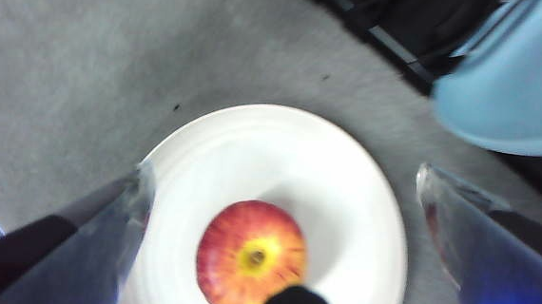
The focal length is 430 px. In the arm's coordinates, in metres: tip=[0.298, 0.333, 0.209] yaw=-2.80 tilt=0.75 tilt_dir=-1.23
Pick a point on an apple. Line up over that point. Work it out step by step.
Apple: at (253, 249)
Spot straight below the gripper: (285, 217)
Offset right in the picture ≈ -0.018 m
Offset up in the picture ≈ -0.018 m
Picture right, in the arm's axes = (cos(yaw), sin(yaw)) = (cos(-2.80), sin(-2.80)) = (-0.942, -0.335)
Picture up, in the arm's axes = (-sin(yaw), cos(yaw)) = (0.335, -0.942)
Move = offset right × picture right + offset up × picture up = -0.018 × (-0.942, -0.335) + (-0.018) × (0.335, -0.942) = (0.011, 0.023) m
Target = tip + move = (0.298, 0.333) + (0.011, 0.023) = (0.309, 0.356) m
Length of the move = √(0.011² + 0.023²) = 0.025 m
Lined up before moving (within 0.02 m)? 0.025 ≥ 0.02, so no
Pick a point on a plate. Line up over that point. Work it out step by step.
Plate: at (280, 156)
Spot straight below the gripper: (285, 217)
Offset right in the picture ≈ -0.005 m
Offset up in the picture ≈ 0.048 m
Picture right, in the arm's axes = (cos(yaw), sin(yaw)) = (cos(-2.80), sin(-2.80)) = (-0.942, -0.335)
Picture up, in the arm's axes = (-sin(yaw), cos(yaw)) = (0.335, -0.942)
Move = offset right × picture right + offset up × picture up = -0.005 × (-0.942, -0.335) + 0.048 × (0.335, -0.942) = (0.021, -0.044) m
Target = tip + move = (0.298, 0.333) + (0.021, -0.044) = (0.319, 0.289) m
Length of the move = √(0.021² + (-0.044)²) = 0.049 m
Lined up before moving (within 0.02 m)? 0.049 ≥ 0.02, so no
